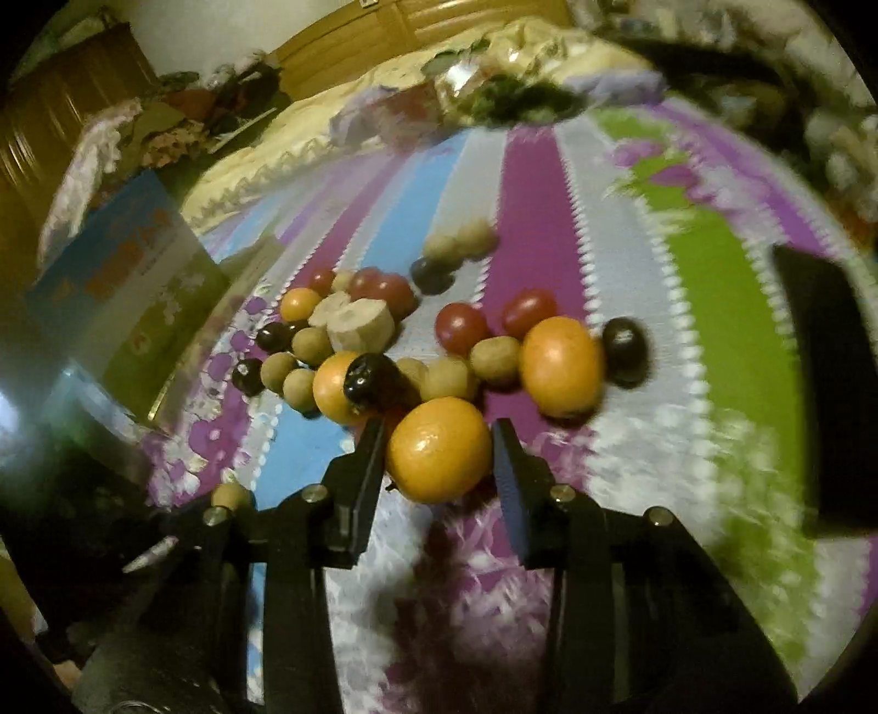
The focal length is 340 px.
Query: How broad is the orange seen at column 440, row 447?
Result: 1.5 inches
